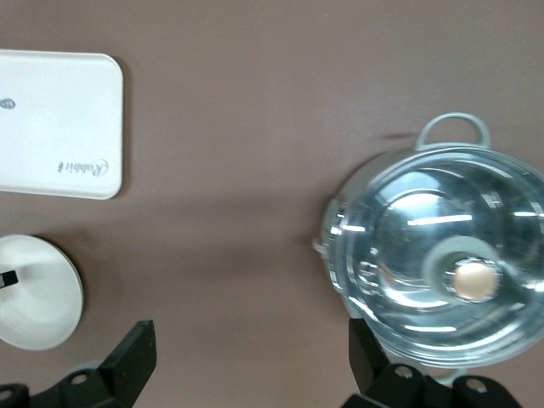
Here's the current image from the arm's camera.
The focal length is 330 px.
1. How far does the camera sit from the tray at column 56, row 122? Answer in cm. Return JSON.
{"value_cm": 51.8}
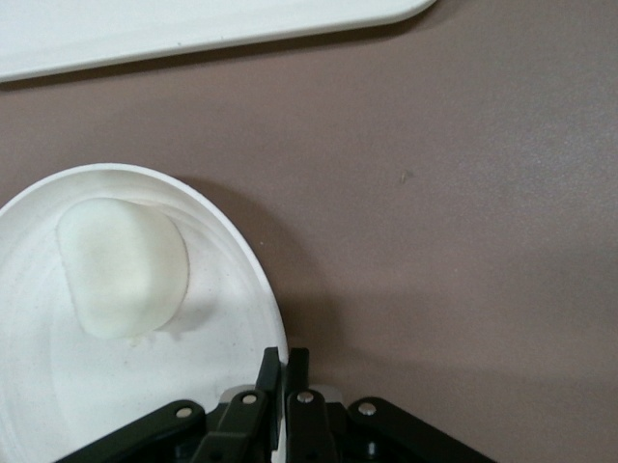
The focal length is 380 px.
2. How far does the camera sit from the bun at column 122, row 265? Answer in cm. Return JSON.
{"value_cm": 15.7}
